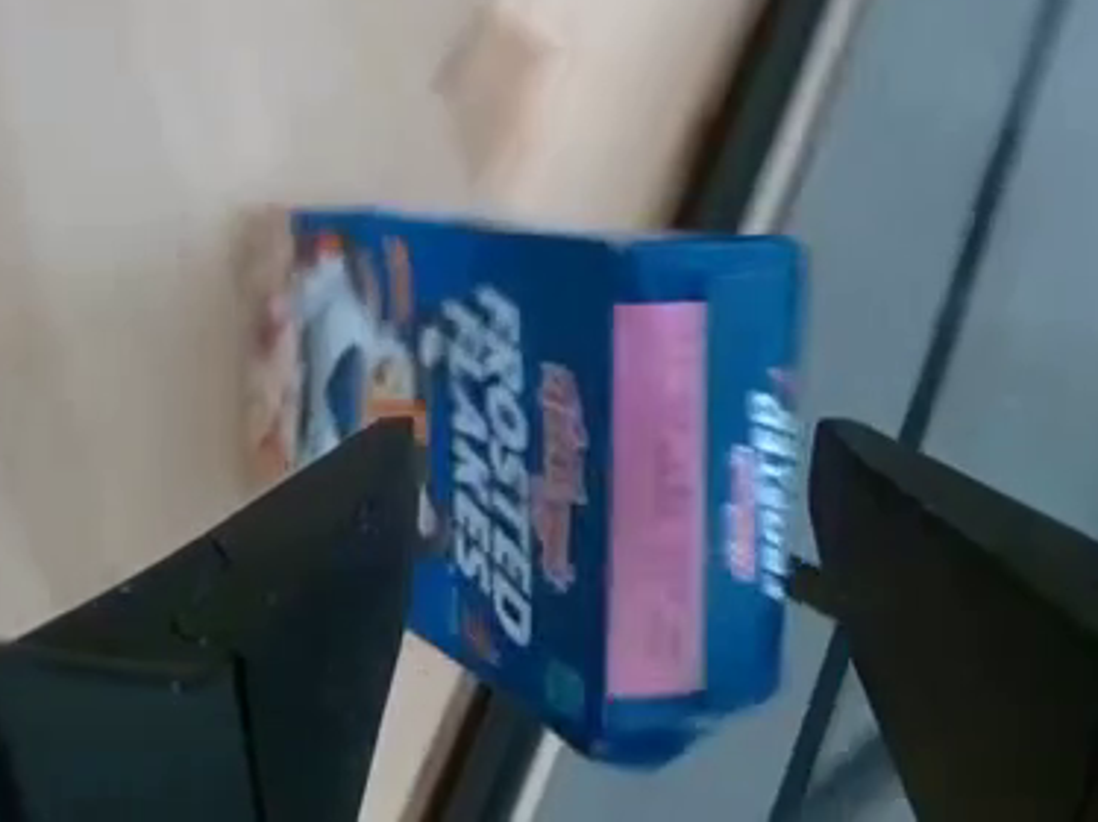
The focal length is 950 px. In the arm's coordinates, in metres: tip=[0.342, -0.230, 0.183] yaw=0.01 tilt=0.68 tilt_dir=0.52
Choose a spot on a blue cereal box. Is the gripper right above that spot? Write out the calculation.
Blue cereal box: pixel (550, 485)
Where the gripper would land: (577, 446)
Gap right in the picture ≈ 0.000 m
Gap up in the picture ≈ -0.006 m
Picture right, in the arm's axes = (cos(yaw), sin(yaw)) = (cos(0.01), sin(0.01)) = (1.000, 0.010)
Picture up, in the arm's axes = (-sin(yaw), cos(yaw)) = (-0.010, 1.000)
Move = gap right × picture right + gap up × picture up = 0.000 × (1.000, 0.010) + (-0.006) × (-0.010, 1.000) = (0.000, -0.006) m
New position = tip + move = (0.342, -0.230) + (0.000, -0.006) = (0.342, -0.236) m
Distance to move = √(0.000² + (-0.006)²) = 0.006 m
Lined up (within 0.02 m)? 0.006 < 0.02, so yes
